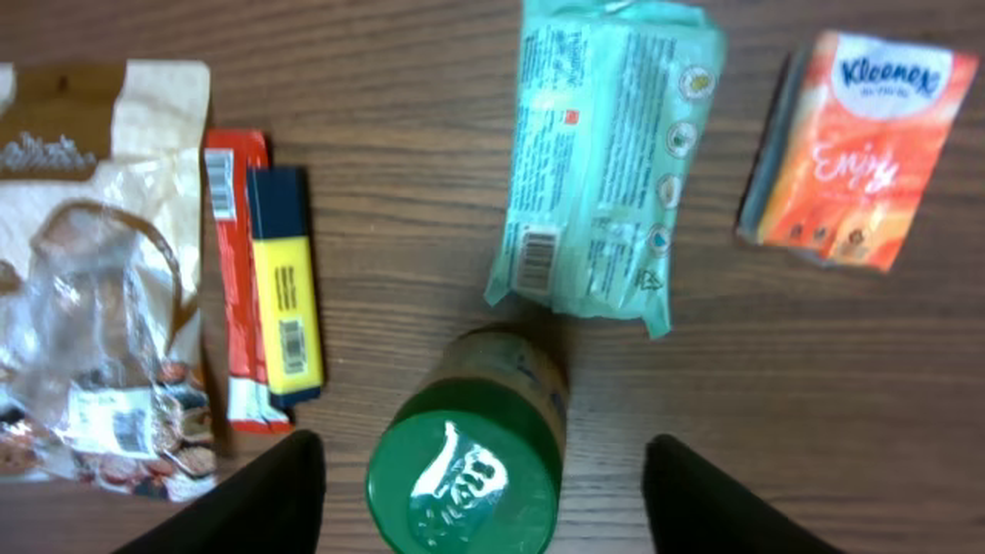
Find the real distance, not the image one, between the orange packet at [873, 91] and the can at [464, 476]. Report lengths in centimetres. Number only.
18.6
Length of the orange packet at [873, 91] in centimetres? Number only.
7.5
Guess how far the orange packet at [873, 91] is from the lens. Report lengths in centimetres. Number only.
16.6
